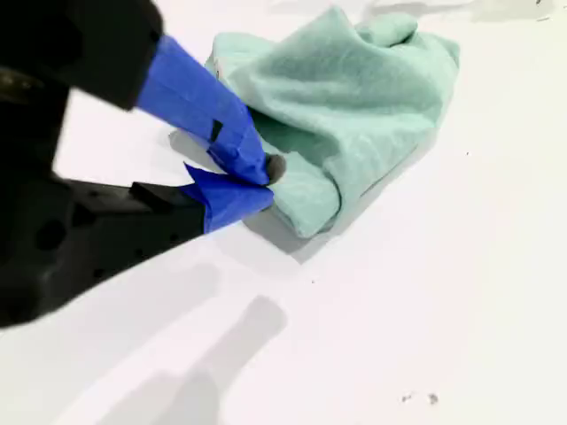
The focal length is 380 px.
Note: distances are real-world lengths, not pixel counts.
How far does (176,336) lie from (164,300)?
16 mm

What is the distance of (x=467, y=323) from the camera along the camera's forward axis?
0.372ft

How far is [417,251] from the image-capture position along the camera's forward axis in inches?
5.23

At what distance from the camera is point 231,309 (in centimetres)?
12.9

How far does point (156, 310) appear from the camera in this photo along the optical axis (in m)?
0.133

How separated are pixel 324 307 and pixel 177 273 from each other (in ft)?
0.188

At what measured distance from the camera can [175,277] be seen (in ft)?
0.464

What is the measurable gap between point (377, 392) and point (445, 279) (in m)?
0.043

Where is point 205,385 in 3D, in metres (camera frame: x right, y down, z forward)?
(-0.028, 0.058, 0.113)

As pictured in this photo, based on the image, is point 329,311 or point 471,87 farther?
point 471,87

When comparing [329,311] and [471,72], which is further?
[471,72]

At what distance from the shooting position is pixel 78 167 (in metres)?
0.200

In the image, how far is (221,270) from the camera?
140mm

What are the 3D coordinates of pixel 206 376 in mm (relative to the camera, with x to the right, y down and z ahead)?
(-28, 56, 114)

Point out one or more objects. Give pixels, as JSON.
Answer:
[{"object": "tshirt", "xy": [354, 98]}]

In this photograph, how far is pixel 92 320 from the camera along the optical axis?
0.134 metres
